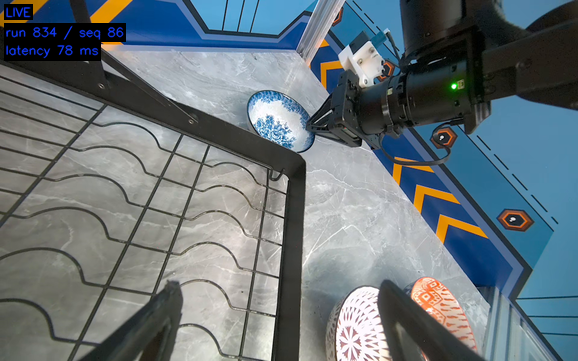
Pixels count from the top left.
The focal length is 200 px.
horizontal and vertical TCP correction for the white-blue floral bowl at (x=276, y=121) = 5 millimeters to the left, 9 millimeters up
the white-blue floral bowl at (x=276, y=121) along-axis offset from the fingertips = 306 millimeters
